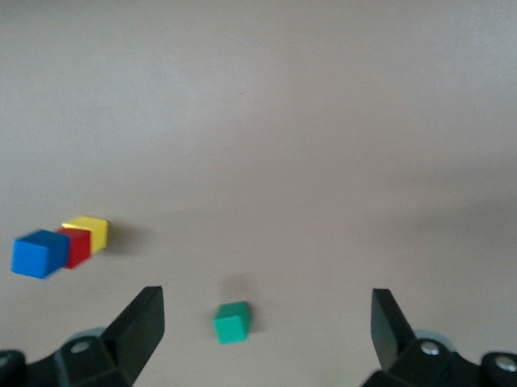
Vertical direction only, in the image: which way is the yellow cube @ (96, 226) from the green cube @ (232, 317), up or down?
up
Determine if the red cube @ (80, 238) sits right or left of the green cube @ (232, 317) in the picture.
left
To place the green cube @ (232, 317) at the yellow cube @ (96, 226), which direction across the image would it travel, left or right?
left
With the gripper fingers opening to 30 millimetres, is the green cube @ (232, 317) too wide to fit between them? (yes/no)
yes
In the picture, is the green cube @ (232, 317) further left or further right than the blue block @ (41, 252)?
right
